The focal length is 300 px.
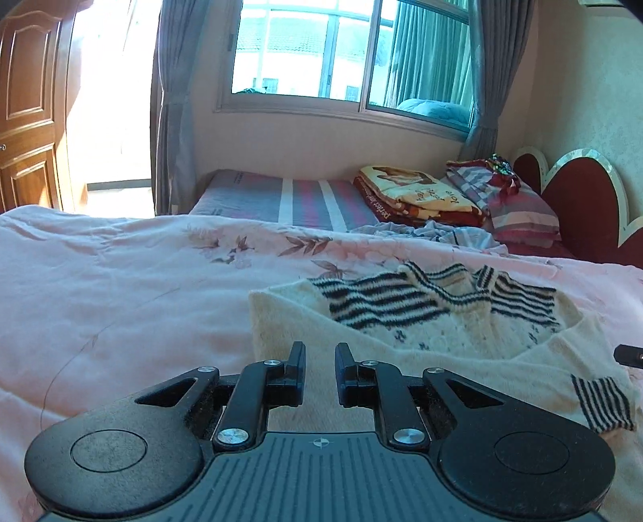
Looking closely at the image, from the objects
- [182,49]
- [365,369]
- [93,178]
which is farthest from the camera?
[93,178]

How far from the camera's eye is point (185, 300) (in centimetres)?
24.5

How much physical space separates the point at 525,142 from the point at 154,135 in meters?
2.428

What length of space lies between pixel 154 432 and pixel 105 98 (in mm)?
2673

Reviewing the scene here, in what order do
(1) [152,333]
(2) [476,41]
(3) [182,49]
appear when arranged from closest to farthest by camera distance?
(1) [152,333], (3) [182,49], (2) [476,41]

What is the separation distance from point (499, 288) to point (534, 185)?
1.774 meters

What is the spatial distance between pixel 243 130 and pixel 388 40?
2.140 m

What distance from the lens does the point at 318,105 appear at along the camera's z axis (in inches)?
60.58

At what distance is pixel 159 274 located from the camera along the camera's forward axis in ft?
0.882

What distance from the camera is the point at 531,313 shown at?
0.956 ft

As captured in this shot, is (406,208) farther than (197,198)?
No

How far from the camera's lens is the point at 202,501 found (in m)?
0.041

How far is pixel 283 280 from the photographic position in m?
0.290

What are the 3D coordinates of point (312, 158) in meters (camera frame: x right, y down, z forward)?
(-0.055, -0.697, 1.644)

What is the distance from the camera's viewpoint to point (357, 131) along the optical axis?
160.3cm

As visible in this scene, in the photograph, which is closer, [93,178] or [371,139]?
[371,139]

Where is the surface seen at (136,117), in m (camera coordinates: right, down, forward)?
(-1.477, -1.288, 1.802)

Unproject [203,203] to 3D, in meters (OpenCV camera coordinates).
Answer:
(-0.502, -0.320, 1.192)

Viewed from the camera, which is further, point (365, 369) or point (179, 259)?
point (179, 259)

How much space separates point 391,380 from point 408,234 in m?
0.904

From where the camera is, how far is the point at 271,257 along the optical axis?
32.2 centimetres

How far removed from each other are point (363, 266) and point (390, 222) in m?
0.915

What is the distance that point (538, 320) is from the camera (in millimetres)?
283
